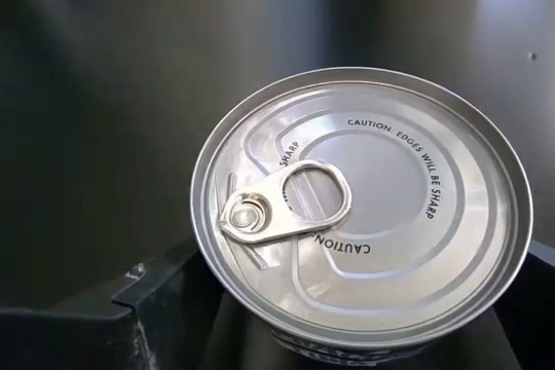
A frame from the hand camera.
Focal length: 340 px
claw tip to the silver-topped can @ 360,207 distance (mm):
27
